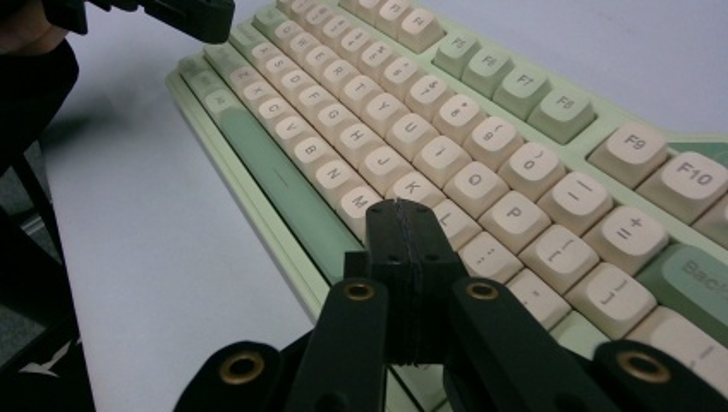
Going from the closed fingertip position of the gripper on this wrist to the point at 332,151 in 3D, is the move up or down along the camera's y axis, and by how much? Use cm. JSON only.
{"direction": "up", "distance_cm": 3.1}

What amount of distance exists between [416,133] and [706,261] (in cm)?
10.3

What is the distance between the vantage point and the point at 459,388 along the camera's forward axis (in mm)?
64

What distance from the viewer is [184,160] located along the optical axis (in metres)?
0.22

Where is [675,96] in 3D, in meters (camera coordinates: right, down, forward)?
(0.150, -0.052, 0.178)

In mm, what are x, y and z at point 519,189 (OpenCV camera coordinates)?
(57, -6, 136)

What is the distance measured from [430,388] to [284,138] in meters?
0.12

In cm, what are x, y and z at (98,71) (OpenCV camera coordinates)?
(-21.3, -10.8, 29.8)

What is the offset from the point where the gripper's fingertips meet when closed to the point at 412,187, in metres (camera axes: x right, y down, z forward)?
(0.010, -0.013, 0.032)

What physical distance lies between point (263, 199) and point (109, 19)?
0.32m

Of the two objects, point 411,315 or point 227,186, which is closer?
point 411,315

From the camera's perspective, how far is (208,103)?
0.666 feet

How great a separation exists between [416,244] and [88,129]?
278 millimetres

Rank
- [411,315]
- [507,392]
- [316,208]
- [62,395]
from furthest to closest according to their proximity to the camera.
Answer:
[62,395]
[316,208]
[411,315]
[507,392]

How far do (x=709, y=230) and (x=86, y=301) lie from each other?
256mm

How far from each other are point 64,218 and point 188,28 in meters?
0.13

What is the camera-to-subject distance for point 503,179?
141mm

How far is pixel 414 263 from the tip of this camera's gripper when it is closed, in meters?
0.04

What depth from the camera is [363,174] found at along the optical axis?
0.525 ft

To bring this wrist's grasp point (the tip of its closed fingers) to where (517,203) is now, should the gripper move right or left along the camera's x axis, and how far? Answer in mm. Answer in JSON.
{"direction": "right", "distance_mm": 45}

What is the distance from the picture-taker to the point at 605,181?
13.1 centimetres

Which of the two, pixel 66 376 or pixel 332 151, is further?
pixel 66 376

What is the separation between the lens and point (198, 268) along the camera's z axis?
18.0 centimetres

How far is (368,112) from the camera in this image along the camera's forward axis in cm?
17.2

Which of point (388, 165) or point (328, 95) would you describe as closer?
point (388, 165)

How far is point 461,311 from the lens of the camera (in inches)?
2.52

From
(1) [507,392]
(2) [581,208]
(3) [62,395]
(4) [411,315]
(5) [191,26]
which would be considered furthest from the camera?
(3) [62,395]
